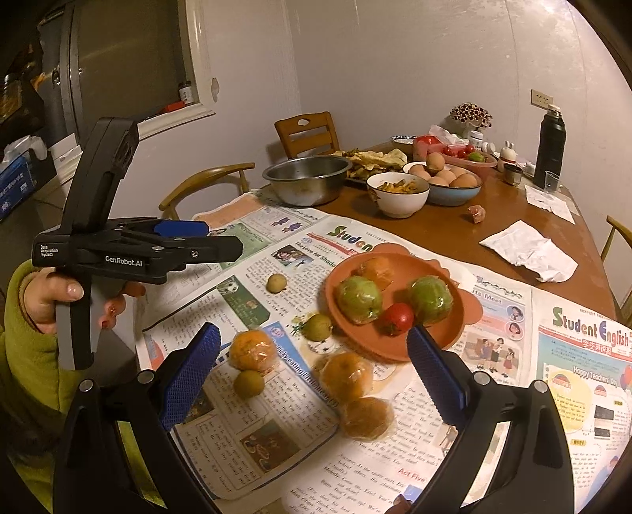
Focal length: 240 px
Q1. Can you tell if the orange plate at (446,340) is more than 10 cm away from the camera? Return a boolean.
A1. true

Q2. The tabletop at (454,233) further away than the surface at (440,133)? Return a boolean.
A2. false

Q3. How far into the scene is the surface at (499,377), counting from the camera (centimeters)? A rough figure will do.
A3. 16

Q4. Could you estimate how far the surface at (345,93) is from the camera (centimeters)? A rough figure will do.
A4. 112

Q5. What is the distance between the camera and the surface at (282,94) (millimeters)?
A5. 1177

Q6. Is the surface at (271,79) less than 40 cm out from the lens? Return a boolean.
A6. false

